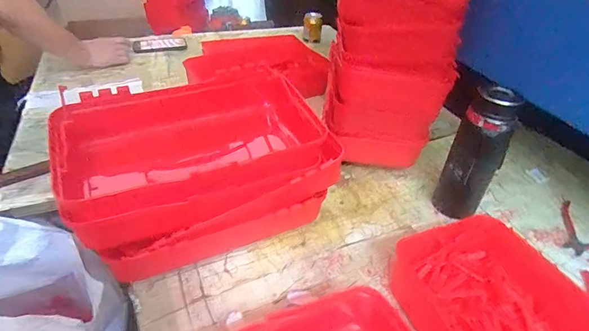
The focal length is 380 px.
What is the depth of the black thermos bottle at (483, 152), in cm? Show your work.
Endpoints: (503, 87), (452, 218)
True span ~ 24.4 cm
Apparent span = sqrt((503 - 452)**2 + (218 - 87)**2) = 141 px
Depth = focal length * true span / apparent span = 380 * 24.4 / 141 = 65.8 cm
